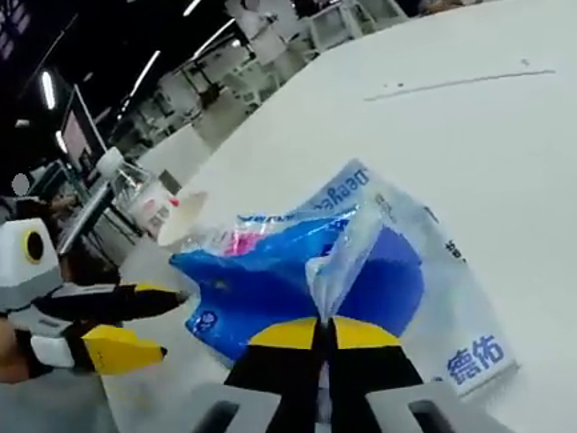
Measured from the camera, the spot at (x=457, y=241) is 164 millimeters away.
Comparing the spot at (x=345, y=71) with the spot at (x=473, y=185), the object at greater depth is the spot at (x=345, y=71).
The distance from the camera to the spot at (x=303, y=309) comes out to 134 millimeters.
